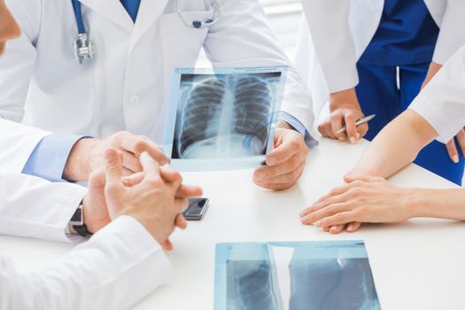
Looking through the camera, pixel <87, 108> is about 185 centimeters away.
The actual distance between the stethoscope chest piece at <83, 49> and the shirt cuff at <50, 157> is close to 26 centimeters.
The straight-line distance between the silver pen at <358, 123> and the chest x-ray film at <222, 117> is 37 centimeters.
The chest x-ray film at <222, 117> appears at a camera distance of 161 centimeters.
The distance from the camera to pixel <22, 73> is 177 centimeters.
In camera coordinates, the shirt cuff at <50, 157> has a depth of 163 centimeters.
